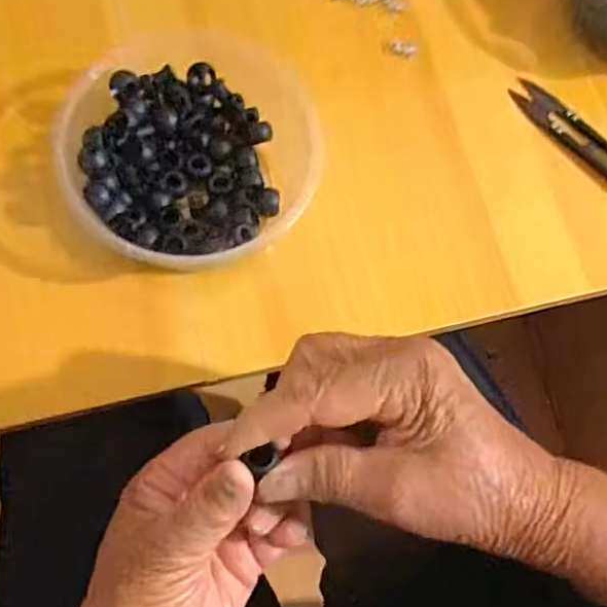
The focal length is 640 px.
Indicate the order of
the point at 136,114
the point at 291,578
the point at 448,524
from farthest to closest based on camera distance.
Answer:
the point at 291,578, the point at 136,114, the point at 448,524

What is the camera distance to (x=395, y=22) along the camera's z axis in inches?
18.08

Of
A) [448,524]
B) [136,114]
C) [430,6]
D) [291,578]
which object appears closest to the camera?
[448,524]

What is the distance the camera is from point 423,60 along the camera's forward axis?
451 mm

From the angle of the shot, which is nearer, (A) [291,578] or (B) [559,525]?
(B) [559,525]

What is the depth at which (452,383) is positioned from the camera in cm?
25.2

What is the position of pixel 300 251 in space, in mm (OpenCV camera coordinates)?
(-2, -32, 403)

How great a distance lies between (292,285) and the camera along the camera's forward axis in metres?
0.396

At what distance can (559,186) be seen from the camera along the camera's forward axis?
0.431 metres

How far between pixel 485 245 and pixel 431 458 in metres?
0.205

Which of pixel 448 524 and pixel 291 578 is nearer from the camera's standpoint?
pixel 448 524

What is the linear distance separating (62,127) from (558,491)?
0.998 ft

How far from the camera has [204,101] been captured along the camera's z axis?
1.306 feet

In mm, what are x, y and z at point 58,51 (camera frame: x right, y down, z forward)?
(-164, -168, 435)

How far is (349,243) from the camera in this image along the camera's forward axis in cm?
40.6

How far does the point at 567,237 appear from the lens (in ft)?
1.384

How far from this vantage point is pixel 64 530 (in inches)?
14.78

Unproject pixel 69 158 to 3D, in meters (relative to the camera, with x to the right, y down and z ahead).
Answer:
(-0.129, -0.079, 0.355)

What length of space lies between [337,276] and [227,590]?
7.59 inches

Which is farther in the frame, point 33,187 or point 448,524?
point 33,187

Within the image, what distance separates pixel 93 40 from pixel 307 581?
0.393 metres

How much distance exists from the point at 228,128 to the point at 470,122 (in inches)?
6.30
